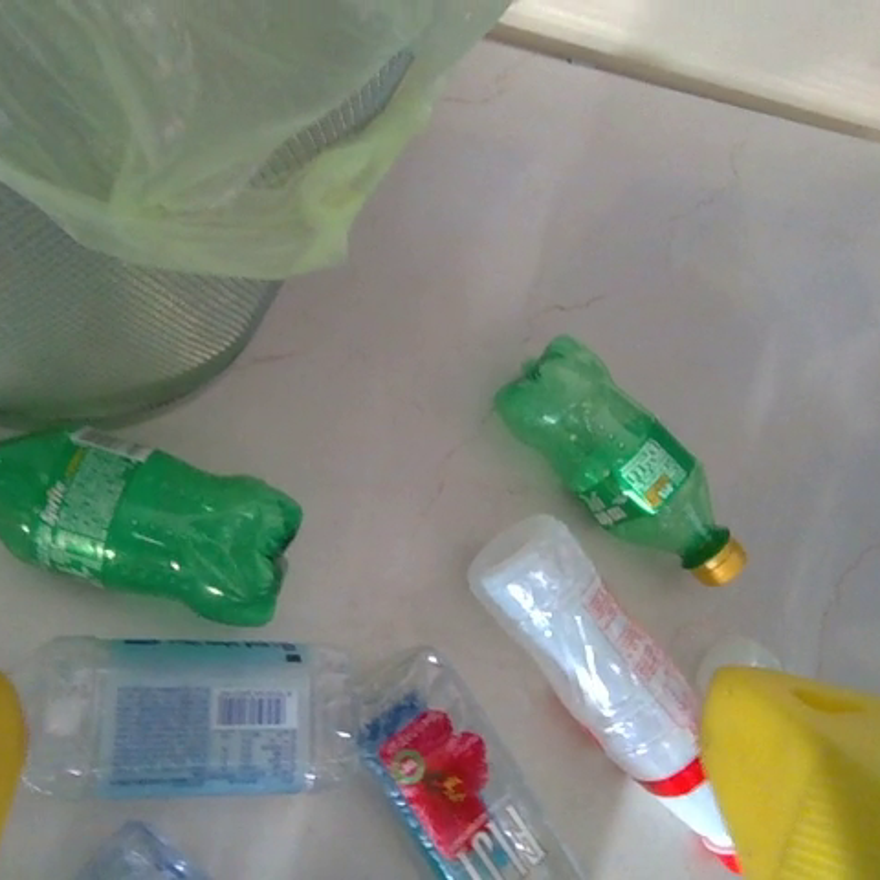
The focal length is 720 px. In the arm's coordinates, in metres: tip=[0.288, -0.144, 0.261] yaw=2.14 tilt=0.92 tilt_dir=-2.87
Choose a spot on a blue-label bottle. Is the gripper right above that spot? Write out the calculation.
Blue-label bottle: at (173, 717)
Going straight down, the gripper lands at: (170, 737)
Offset right in the picture ≈ 0.001 m
Offset up in the picture ≈ 0.007 m
Picture right, in the arm's axes = (cos(yaw), sin(yaw)) = (cos(2.14), sin(2.14)) = (-0.539, 0.842)
Picture up, in the arm's axes = (-sin(yaw), cos(yaw)) = (-0.842, -0.539)
Move = offset right * picture right + offset up * picture up = 0.001 * (-0.539, 0.842) + 0.007 * (-0.842, -0.539) = (-0.006, -0.003) m
Target = tip + move = (0.288, -0.144) + (-0.006, -0.003) = (0.282, -0.147) m
Length of the move = sqrt((-0.006)^2 + (-0.003)^2) = 0.007 m
Lined up (within 0.02 m)? 0.007 < 0.02, so yes
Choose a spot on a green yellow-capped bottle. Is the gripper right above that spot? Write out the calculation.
Green yellow-capped bottle: at (110, 523)
Going straight down, the gripper lands at: (170, 737)
Offset right in the picture ≈ -0.029 m
Offset up in the picture ≈ 0.075 m
Picture right, in the arm's axes = (cos(yaw), sin(yaw)) = (cos(2.14), sin(2.14)) = (-0.539, 0.842)
Picture up, in the arm's axes = (-sin(yaw), cos(yaw)) = (-0.842, -0.539)
Move = offset right * picture right + offset up * picture up = -0.029 * (-0.539, 0.842) + 0.075 * (-0.842, -0.539) = (-0.048, -0.065) m
Target = tip + move = (0.288, -0.144) + (-0.048, -0.065) = (0.240, -0.209) m
Length of the move = sqrt((-0.048)^2 + (-0.065)^2) = 0.081 m
Lined up (within 0.02 m)? 0.081 >= 0.02, so no
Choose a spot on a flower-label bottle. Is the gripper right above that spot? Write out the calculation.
Flower-label bottle: at (457, 791)
Going straight down, the gripper lands at: (170, 737)
Offset right in the picture ≈ 0.114 m
Offset up in the picture ≈ -0.020 m
Picture right, in the arm's axes = (cos(yaw), sin(yaw)) = (cos(2.14), sin(2.14)) = (-0.539, 0.842)
Picture up, in the arm's axes = (-sin(yaw), cos(yaw)) = (-0.842, -0.539)
Move = offset right * picture right + offset up * picture up = 0.114 * (-0.539, 0.842) + (-0.020) * (-0.842, -0.539) = (-0.045, 0.107) m
Target = tip + move = (0.288, -0.144) + (-0.045, 0.107) = (0.243, -0.037) m
Length of the move = sqrt((-0.045)^2 + 0.107^2) = 0.116 m
Lined up (within 0.02 m)? 0.116 >= 0.02, so no
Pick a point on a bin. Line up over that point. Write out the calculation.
Bin: at (0, 275)
Going straight down, the gripper lands at: (170, 737)
Offset right in the picture ≈ -0.070 m
Offset up in the picture ≈ 0.119 m
Picture right, in the arm's axes = (cos(yaw), sin(yaw)) = (cos(2.14), sin(2.14)) = (-0.539, 0.842)
Picture up, in the arm's axes = (-sin(yaw), cos(yaw)) = (-0.842, -0.539)
Move = offset right * picture right + offset up * picture up = -0.070 * (-0.539, 0.842) + 0.119 * (-0.842, -0.539) = (-0.062, -0.123) m
Target = tip + move = (0.288, -0.144) + (-0.062, -0.123) = (0.226, -0.267) m
Length of the move = sqrt((-0.062)^2 + (-0.123)^2) = 0.138 m
Already lined up (within 0.02 m)? 0.138 >= 0.02, so no
